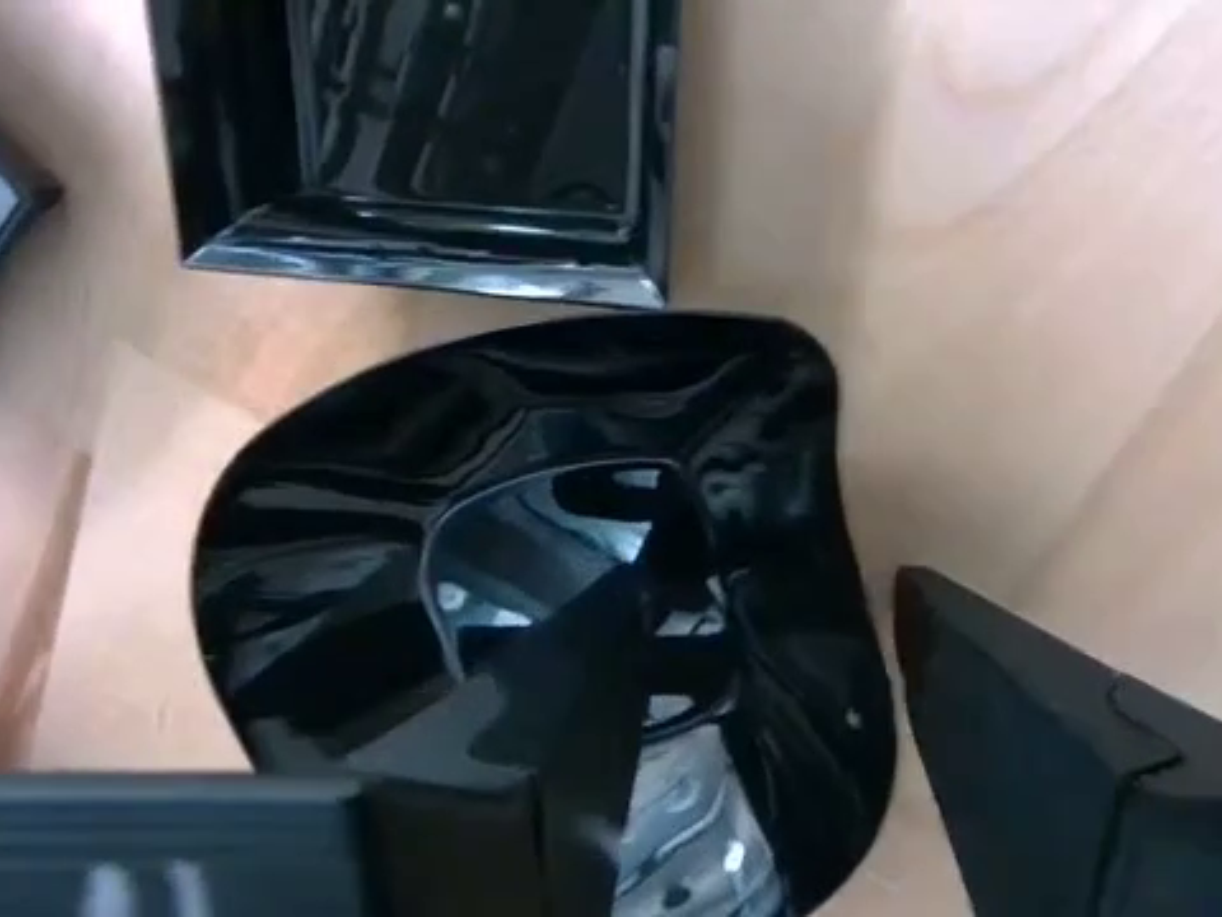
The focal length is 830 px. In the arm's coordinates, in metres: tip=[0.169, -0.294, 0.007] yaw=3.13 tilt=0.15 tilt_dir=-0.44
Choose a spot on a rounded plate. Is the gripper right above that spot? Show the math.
Rounded plate: pixel (525, 561)
Going straight down, the gripper lands at: (784, 609)
Offset right in the image ≈ -0.031 m
Offset up in the image ≈ 0.010 m
Image right, in the arm's axes = (cos(yaw), sin(yaw)) = (cos(3.13), sin(3.13)) = (-1.000, 0.012)
Image up, in the arm's axes = (-sin(yaw), cos(yaw)) = (-0.012, -1.000)
Move = offset right × image right + offset up × image up = -0.031 × (-1.000, 0.012) + 0.010 × (-0.012, -1.000) = (0.031, -0.010) m
New position = tip + move = (0.169, -0.294) + (0.031, -0.010) = (0.200, -0.304) m
Distance to move = √(0.031² + (-0.010)²) = 0.033 m
Lined up (within 0.02 m)? 0.033 ≥ 0.02, so no
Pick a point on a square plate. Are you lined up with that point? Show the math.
Square plate: pixel (439, 128)
Going straight down, the gripper lands at: (784, 609)
Offset right in the image ≈ -0.045 m
Offset up in the image ≈ 0.060 m
Image right, in the arm's axes = (cos(yaw), sin(yaw)) = (cos(3.13), sin(3.13)) = (-1.000, 0.012)
Image up, in the arm's axes = (-sin(yaw), cos(yaw)) = (-0.012, -1.000)
Move = offset right × image right + offset up × image up = -0.045 × (-1.000, 0.012) + 0.060 × (-0.012, -1.000) = (0.044, -0.061) m
New position = tip + move = (0.169, -0.294) + (0.044, -0.061) = (0.213, -0.355) m
Distance to move = √(0.044² + (-0.061)²) = 0.075 m
Lined up (within 0.02 m)? 0.075 ≥ 0.02, so no
